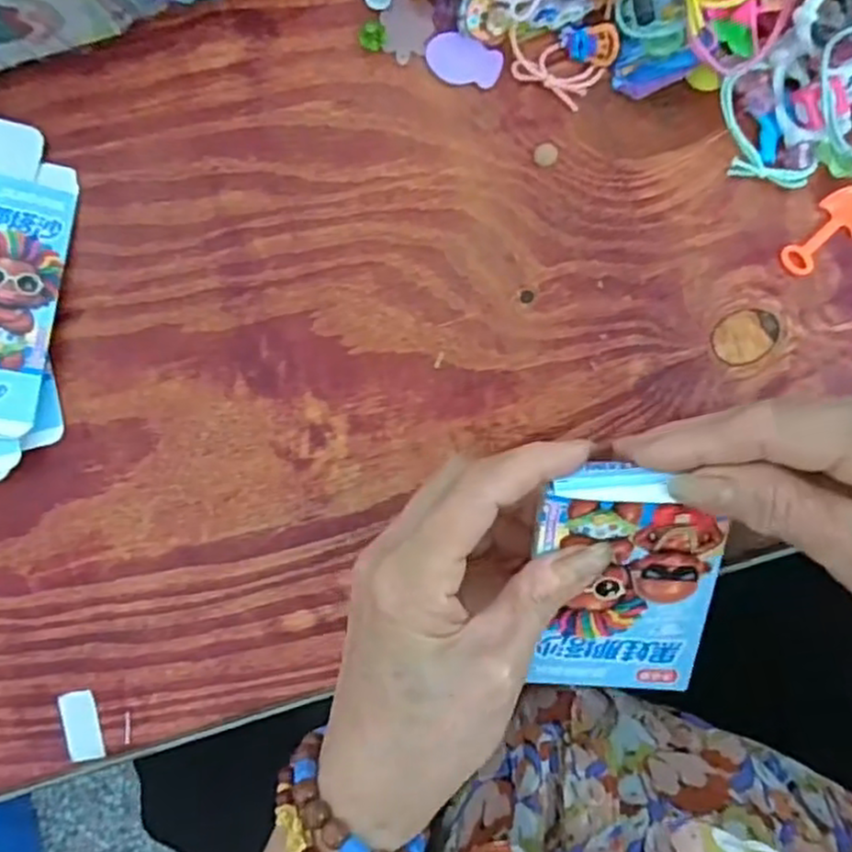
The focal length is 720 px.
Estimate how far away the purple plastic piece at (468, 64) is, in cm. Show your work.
Endpoints: (425, 47), (499, 78)
Real size ≈ 3.8 cm
Size in the image = √((499 - 425)² + (78 - 47)²) = 80 px
Distance from the camera = focal length × real size / size in the image = 720 × 3.8 / 80 = 34.2 cm
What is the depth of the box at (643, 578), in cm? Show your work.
Endpoints: (628, 462), (628, 688)
Real size ≈ 8.4 cm
Size in the image = 688 - 462 = 226 px
Distance from the camera = focal length × real size / size in the image = 720 × 8.4 / 226 = 26.8 cm
